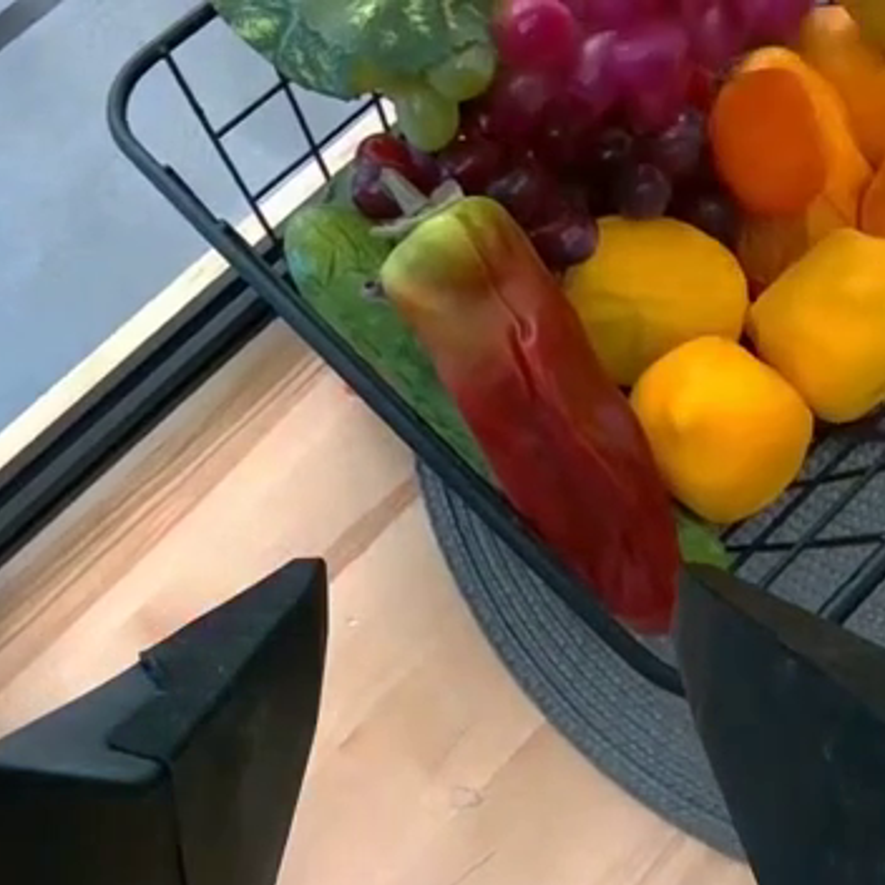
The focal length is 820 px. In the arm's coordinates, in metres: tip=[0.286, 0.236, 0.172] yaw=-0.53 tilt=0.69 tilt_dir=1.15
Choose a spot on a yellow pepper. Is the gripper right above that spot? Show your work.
Yellow pepper: at (848, 315)
Going straight down, the gripper lands at: (523, 687)
Offset right in the image: about 0.092 m
Offset up in the image: about 0.092 m
Image right, in the arm's axes = (cos(yaw), sin(yaw)) = (cos(-0.53), sin(-0.53)) = (0.863, -0.506)
Image up, in the arm's axes = (-sin(yaw), cos(yaw)) = (0.506, 0.863)
Move = offset right * image right + offset up * image up = 0.092 * (0.863, -0.506) + 0.092 * (0.506, 0.863) = (0.126, 0.033) m
Goal = tip + move = (0.286, 0.236) + (0.126, 0.033) = (0.412, 0.269) m
Distance to move = sqrt(0.126^2 + 0.033^2) = 0.130 m
Lined up (within 0.02 m)? 0.130 >= 0.02, so no
